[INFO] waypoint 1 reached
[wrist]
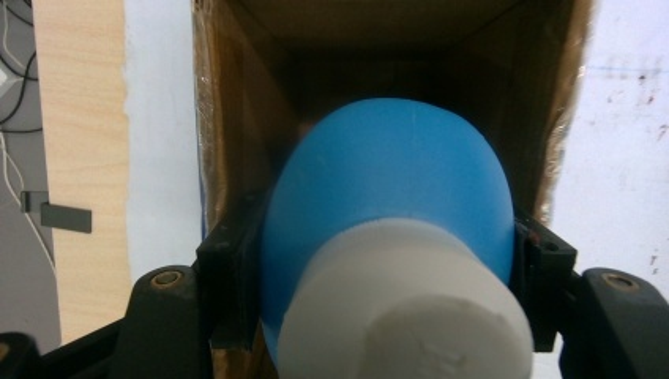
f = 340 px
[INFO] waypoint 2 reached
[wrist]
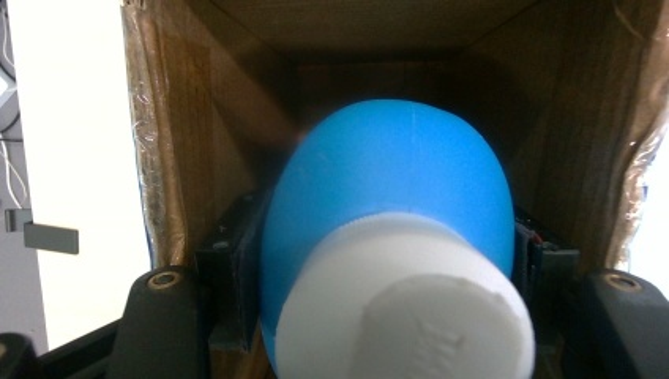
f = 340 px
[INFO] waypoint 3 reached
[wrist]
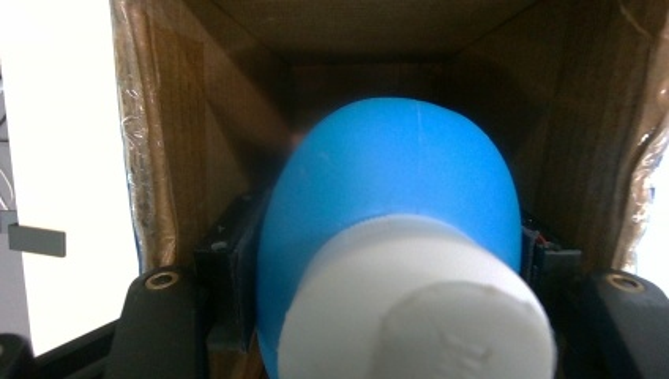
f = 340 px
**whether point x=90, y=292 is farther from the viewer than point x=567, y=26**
Yep.

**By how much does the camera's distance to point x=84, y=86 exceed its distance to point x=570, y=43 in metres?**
Approximately 0.165 metres.

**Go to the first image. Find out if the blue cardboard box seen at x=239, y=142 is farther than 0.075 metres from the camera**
Yep.

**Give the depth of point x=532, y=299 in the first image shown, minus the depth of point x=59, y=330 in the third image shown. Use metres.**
-0.198 metres.

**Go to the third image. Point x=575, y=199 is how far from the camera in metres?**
Approximately 0.068 metres.

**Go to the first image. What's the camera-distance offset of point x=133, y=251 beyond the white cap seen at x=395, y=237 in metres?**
Approximately 0.225 metres.

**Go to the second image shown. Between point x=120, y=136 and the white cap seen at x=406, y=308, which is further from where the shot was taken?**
Point x=120, y=136.

